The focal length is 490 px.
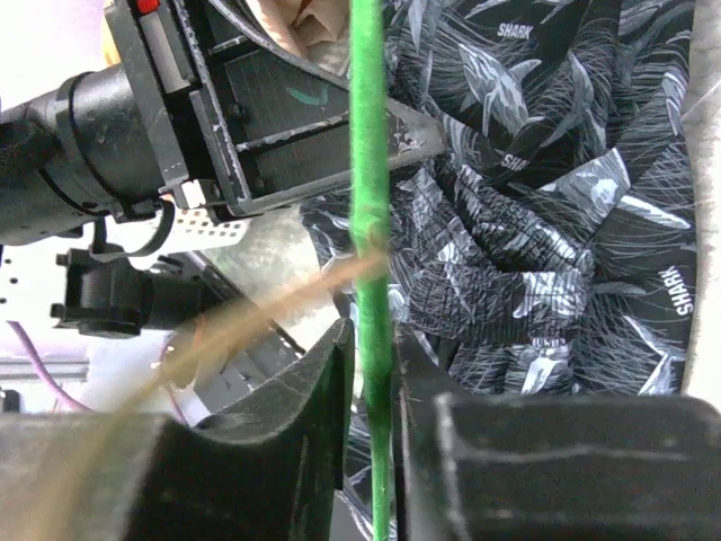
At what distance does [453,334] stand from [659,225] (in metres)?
0.118

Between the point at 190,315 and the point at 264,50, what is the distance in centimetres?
41.2

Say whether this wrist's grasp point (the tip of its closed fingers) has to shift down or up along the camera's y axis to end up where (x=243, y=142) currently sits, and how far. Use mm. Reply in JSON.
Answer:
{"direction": "up", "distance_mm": 67}

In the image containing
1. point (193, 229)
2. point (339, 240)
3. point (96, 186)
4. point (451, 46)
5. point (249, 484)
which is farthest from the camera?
point (193, 229)

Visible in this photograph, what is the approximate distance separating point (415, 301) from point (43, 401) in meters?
0.927

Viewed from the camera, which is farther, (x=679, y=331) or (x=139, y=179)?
(x=679, y=331)

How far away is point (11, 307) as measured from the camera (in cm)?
43.1

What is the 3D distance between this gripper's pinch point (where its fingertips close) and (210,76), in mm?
114

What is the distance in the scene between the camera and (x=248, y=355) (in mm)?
505

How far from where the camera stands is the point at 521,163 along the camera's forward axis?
0.277 metres

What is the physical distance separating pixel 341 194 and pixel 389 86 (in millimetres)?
87

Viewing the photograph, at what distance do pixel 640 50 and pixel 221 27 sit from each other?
0.218 metres

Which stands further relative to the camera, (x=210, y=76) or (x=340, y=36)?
(x=340, y=36)

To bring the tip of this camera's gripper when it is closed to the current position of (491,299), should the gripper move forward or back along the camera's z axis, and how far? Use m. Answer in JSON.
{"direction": "forward", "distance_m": 0.096}

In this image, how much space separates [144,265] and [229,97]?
1.520ft

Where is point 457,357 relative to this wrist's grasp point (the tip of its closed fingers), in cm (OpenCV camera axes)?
(4.8, 2.8, 10.6)

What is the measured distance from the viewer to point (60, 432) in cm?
3.4

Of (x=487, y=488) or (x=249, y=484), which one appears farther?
(x=249, y=484)

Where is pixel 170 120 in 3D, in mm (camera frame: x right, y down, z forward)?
(-69, -55, 183)

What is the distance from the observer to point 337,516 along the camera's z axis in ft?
1.241

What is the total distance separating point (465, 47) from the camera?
13.14 inches

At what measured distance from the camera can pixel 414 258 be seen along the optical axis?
1.093 ft

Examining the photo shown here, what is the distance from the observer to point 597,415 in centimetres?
3.2

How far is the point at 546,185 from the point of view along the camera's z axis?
289 mm

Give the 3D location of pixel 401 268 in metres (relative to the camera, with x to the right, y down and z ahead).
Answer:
(0.029, -0.001, 0.337)

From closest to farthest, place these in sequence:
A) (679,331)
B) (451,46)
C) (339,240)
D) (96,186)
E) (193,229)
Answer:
(96,186)
(679,331)
(451,46)
(339,240)
(193,229)

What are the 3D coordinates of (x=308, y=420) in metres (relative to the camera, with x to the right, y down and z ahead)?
(-0.008, 0.023, 0.074)
